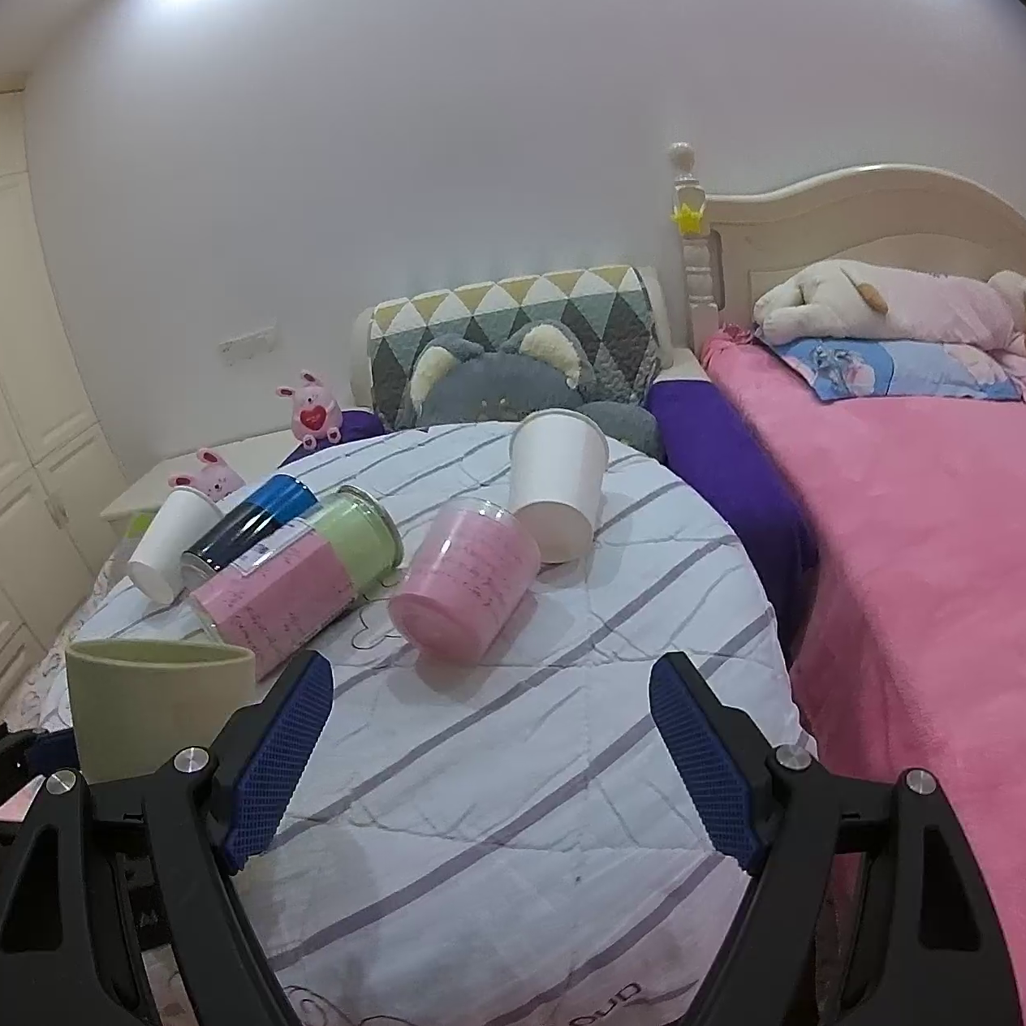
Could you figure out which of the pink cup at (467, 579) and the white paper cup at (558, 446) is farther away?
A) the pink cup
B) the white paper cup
B
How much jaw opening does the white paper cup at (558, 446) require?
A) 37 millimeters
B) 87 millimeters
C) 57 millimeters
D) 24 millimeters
C
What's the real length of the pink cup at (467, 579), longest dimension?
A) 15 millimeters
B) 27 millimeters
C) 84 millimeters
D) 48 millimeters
C
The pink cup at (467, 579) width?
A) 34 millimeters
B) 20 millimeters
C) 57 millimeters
C
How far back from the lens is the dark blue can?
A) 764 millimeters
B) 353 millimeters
B
